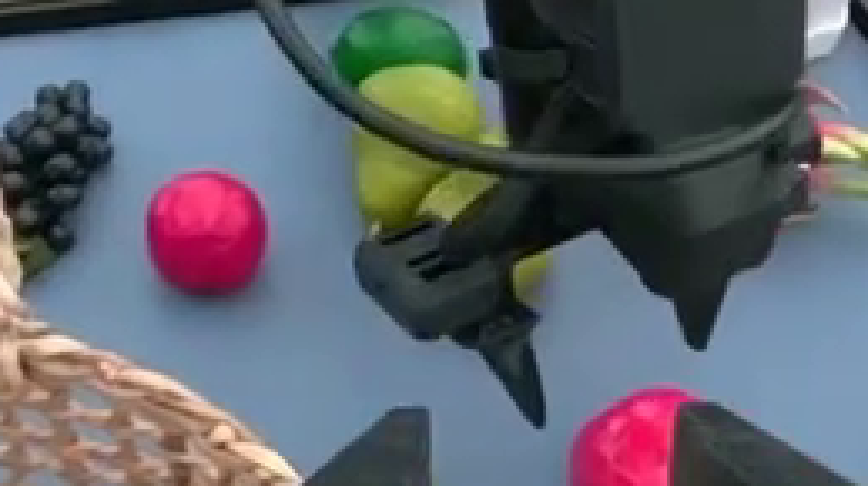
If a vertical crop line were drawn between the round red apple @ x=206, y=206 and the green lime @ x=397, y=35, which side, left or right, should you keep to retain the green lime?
Right

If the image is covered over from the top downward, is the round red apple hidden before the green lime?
No

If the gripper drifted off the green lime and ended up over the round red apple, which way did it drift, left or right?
Left

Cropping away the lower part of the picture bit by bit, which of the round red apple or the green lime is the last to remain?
The green lime

